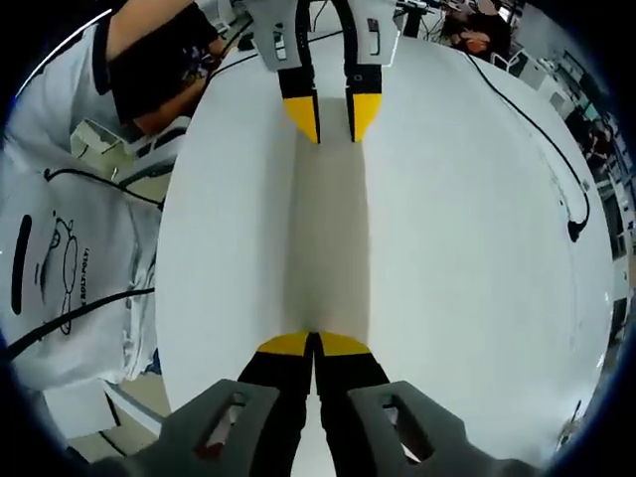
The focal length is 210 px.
Q: distance camera the case at pixel x=328, y=234
Answer in a sentence.
A: The z-distance from the camera to the case at pixel x=328, y=234 is 16.6 cm.
Q: From where the camera stands, is the spot at pixel x=434, y=211 or the spot at pixel x=185, y=105 closer? Answer in a sentence.
A: Comparing how far the spot at pixel x=434, y=211 and the spot at pixel x=185, y=105 are from the camera, the nearer is the spot at pixel x=434, y=211.
Q: Depth of the spot at pixel x=174, y=95 from the viewer? Answer in a sentence.
A: The spot at pixel x=174, y=95 lies at roughly 39.9 cm from the camera.
Q: What's the camera's distance to the spot at pixel x=432, y=107? Answer in a sentence.
A: The depth at the spot at pixel x=432, y=107 is 20.9 cm.
